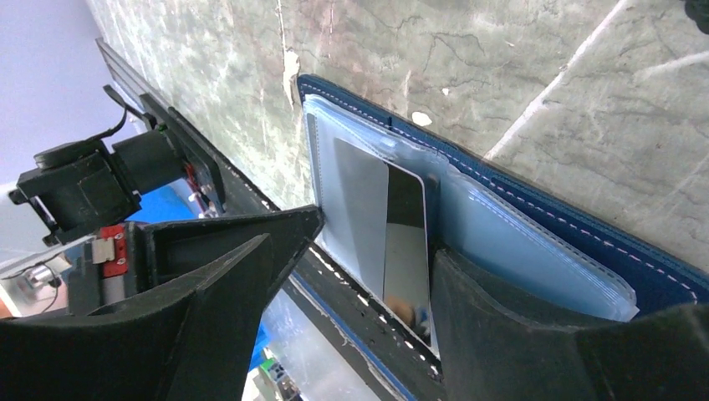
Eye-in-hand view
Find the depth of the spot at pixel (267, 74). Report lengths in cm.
19.6

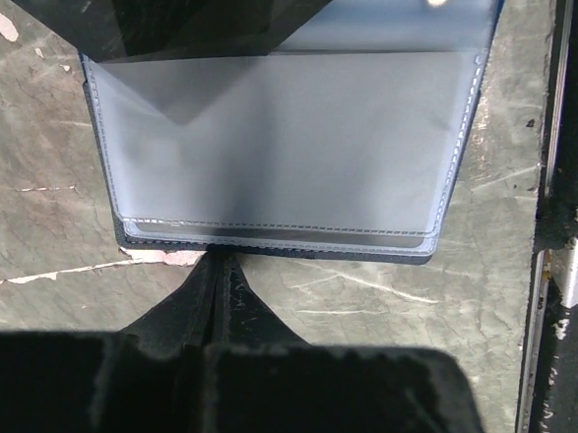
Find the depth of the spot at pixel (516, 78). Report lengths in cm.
11.3

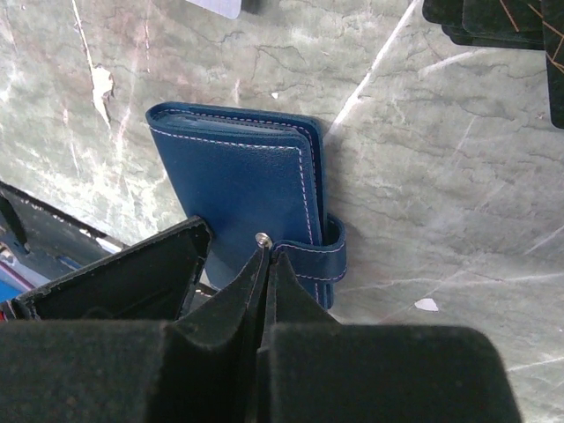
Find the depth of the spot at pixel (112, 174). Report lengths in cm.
22.0

